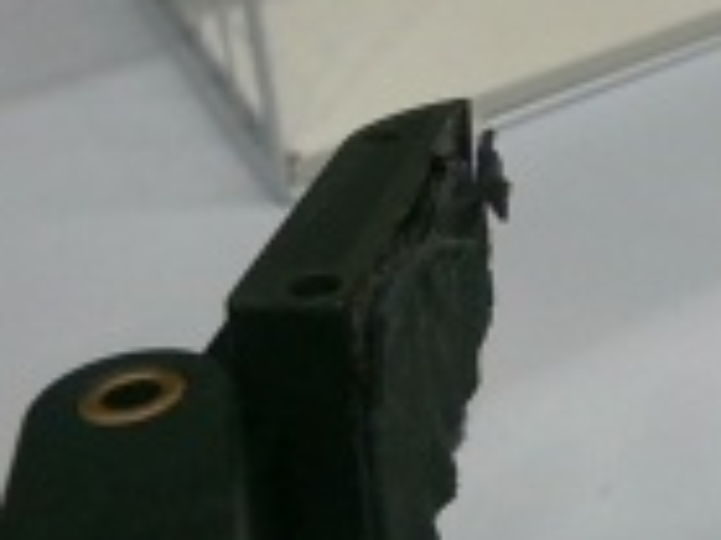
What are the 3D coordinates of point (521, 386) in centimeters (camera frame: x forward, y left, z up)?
(26.8, -3.8, -2.8)

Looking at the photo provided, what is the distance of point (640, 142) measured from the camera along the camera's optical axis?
0.323m

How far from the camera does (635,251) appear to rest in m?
0.294

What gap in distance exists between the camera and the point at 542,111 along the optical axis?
33.4 cm

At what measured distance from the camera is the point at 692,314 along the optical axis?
0.277 metres

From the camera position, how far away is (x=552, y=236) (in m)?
0.300

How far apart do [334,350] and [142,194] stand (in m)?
0.257

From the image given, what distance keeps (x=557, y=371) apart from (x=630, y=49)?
122 millimetres

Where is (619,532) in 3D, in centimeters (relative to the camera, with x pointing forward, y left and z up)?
(23.9, -5.5, -5.6)

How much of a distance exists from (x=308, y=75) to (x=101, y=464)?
0.898 ft

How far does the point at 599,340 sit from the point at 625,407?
0.82 inches

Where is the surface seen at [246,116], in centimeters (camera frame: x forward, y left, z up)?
(33.6, 3.1, 4.4)

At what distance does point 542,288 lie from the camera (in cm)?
28.8

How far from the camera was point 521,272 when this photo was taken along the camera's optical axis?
0.293m

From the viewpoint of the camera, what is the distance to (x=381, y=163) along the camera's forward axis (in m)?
0.097

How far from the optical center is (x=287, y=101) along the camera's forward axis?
329 mm

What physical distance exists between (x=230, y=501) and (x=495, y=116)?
0.906 feet
